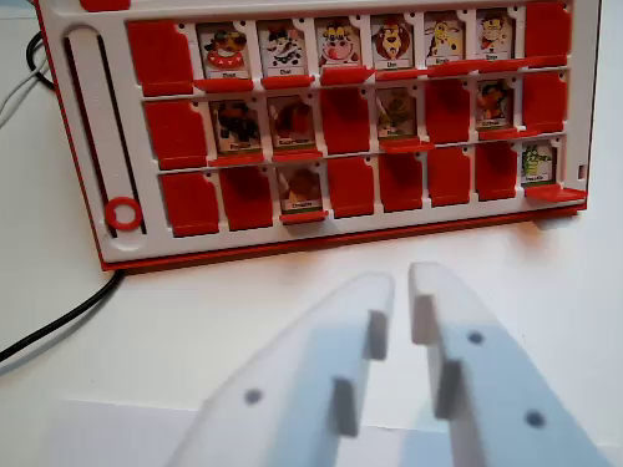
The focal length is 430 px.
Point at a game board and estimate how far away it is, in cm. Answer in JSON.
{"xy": [333, 112], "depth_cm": 25.0}
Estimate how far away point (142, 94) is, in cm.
23.0
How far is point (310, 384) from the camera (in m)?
0.07
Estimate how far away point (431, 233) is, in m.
0.29
